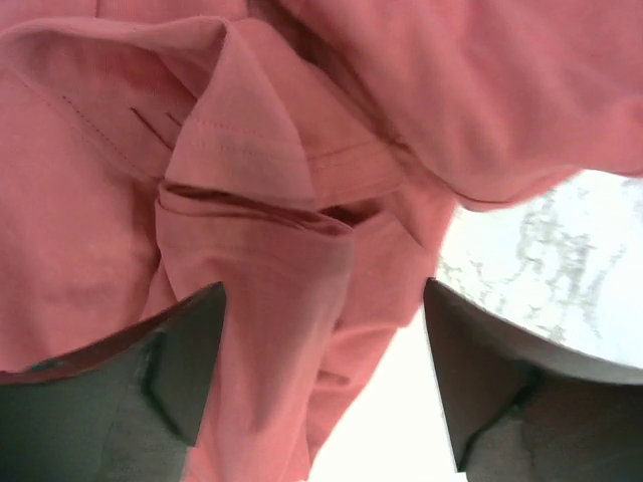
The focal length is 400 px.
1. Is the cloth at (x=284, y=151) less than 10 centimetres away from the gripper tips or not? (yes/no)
yes
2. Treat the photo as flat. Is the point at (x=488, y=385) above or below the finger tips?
below
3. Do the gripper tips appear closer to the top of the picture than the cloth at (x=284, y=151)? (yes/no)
no
